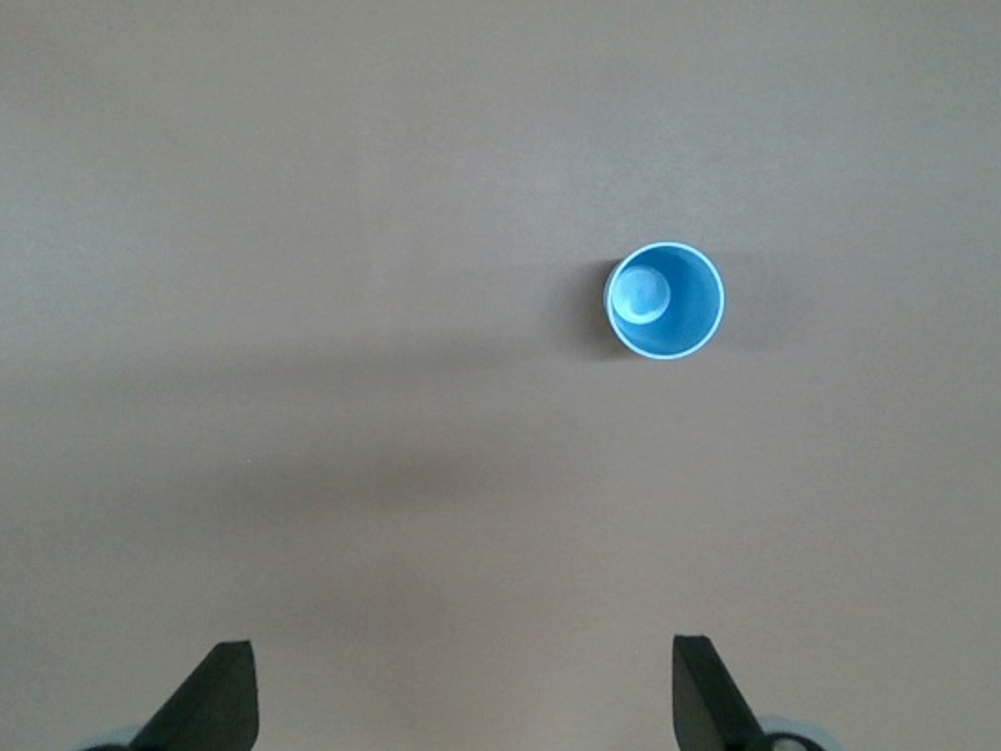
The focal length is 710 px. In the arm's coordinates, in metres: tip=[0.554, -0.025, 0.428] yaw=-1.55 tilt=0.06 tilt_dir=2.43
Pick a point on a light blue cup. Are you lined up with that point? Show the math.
Light blue cup: at (662, 290)
Spot straight below the gripper: (515, 380)
Error right in the picture ≈ 0.121 m
Error up in the picture ≈ 0.074 m
Picture right, in the arm's axes = (cos(yaw), sin(yaw)) = (cos(-1.55), sin(-1.55)) = (0.021, -1.000)
Picture up, in the arm's axes = (-sin(yaw), cos(yaw)) = (1.000, 0.021)
Move = error right · picture right + error up · picture up = 0.121 · (0.021, -1.000) + 0.074 · (1.000, 0.021) = (0.077, -0.119) m
New position = tip + move = (0.554, -0.025) + (0.077, -0.119) = (0.631, -0.144) m
Distance to move = √(0.077² + (-0.119)²) = 0.142 m
Lined up (within 0.02 m)? 0.142 ≥ 0.02, so no
